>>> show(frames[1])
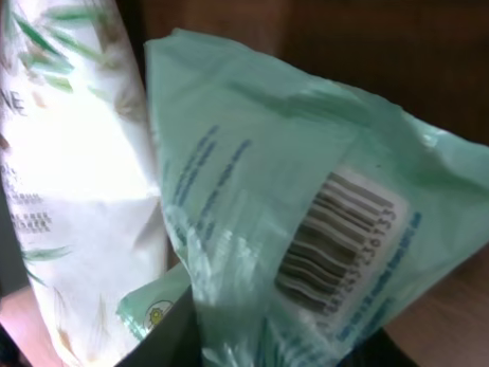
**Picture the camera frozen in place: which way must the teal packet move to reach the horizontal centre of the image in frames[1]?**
left

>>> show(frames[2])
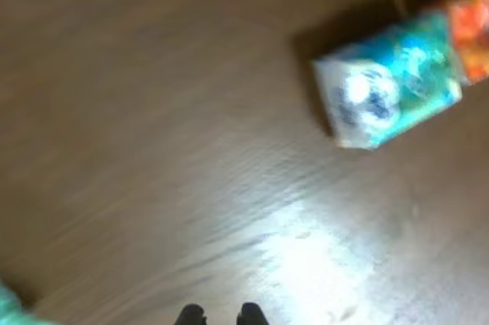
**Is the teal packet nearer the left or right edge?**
right

